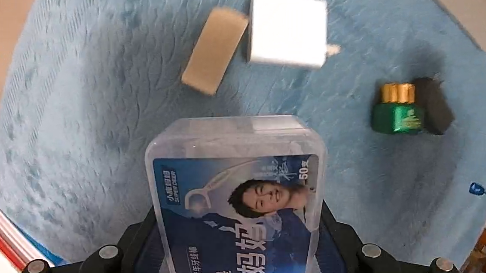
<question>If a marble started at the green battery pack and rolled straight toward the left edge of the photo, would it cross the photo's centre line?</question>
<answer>yes</answer>
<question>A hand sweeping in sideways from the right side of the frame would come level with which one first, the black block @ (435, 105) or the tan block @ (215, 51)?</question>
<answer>the black block</answer>
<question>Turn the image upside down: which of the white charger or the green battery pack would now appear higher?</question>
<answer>the green battery pack</answer>
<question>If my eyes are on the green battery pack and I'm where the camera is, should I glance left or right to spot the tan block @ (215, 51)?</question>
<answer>left</answer>
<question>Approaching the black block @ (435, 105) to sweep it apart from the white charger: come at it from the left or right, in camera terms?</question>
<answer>left</answer>
